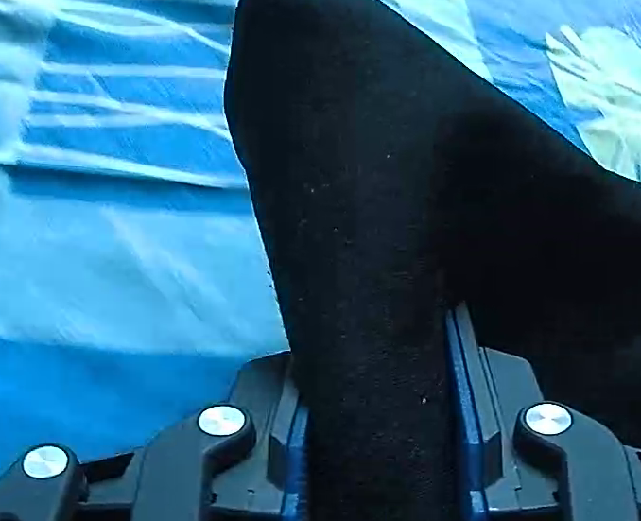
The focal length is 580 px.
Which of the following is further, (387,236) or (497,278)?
(497,278)

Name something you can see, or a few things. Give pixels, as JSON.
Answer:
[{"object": "black pants", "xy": [482, 216]}]

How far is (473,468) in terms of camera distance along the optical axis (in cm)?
7.2

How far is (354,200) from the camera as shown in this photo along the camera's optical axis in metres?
0.096

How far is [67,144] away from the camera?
172 millimetres

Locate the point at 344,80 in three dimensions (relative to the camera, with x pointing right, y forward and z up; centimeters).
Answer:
(0.4, 10.3, 3.3)

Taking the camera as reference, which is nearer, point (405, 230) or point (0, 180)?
point (405, 230)

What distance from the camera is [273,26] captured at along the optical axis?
0.359 feet

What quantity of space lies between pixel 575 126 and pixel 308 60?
18.9 centimetres

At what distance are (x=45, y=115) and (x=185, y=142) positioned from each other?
1.93 inches

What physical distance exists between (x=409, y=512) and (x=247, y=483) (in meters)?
0.027

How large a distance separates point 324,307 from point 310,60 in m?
0.047

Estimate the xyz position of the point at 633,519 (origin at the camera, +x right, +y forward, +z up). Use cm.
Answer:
(3.4, 5.5, -3.1)

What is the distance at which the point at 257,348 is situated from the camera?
0.553 ft

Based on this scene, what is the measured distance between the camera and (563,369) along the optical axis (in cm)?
14.8

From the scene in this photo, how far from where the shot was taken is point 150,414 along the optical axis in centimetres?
15.2

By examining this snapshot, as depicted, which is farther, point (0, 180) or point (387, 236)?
point (0, 180)

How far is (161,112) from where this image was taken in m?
0.187
